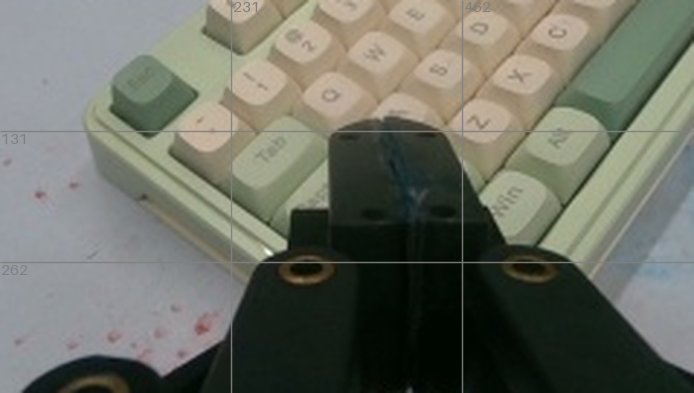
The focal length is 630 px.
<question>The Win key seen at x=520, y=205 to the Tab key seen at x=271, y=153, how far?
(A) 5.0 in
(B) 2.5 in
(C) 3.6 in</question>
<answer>(B) 2.5 in</answer>
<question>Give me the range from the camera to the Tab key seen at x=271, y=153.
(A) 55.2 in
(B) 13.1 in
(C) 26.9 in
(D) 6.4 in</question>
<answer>(D) 6.4 in</answer>
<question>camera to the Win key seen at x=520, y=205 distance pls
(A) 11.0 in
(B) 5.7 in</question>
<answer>(B) 5.7 in</answer>
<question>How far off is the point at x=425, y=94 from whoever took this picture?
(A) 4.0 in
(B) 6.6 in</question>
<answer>(B) 6.6 in</answer>
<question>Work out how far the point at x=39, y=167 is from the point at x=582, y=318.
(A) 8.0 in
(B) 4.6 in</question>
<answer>(A) 8.0 in</answer>
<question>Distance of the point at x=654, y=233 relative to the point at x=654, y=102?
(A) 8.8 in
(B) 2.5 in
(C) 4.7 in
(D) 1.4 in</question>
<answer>(D) 1.4 in</answer>
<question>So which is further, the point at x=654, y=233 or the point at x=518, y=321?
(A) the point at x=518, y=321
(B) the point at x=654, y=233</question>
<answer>(B) the point at x=654, y=233</answer>
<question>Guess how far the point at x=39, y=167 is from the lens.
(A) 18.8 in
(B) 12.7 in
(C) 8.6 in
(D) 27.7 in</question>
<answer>(C) 8.6 in</answer>
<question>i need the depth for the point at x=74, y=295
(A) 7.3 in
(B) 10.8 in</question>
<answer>(A) 7.3 in</answer>
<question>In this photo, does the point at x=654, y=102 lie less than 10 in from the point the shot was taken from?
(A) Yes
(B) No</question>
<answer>(A) Yes</answer>
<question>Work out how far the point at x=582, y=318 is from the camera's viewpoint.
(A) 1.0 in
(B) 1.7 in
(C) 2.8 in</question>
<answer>(C) 2.8 in</answer>
